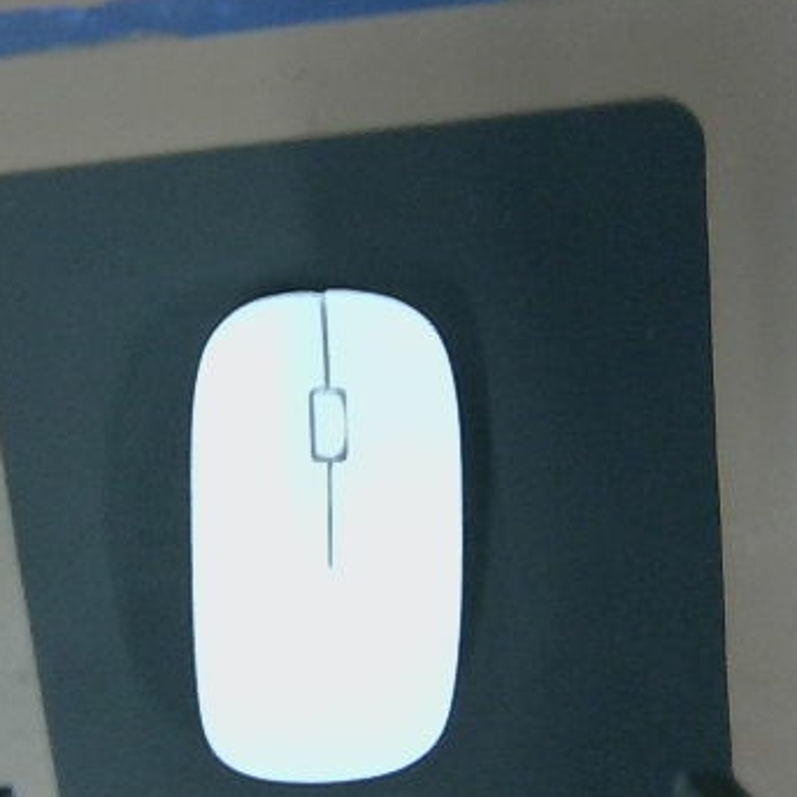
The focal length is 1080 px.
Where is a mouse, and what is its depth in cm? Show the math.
Pixel: (328, 512)
Edges: (326, 289), (326, 781)
Size in pixels = 781 - 289 = 492 px
True size ≈ 11.3 cm
Depth = focal length × true size / size in pixels = 1080 × 11.3 / 492 = 24.8 cm
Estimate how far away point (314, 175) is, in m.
0.238
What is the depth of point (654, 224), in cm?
24.4
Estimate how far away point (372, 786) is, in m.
0.264
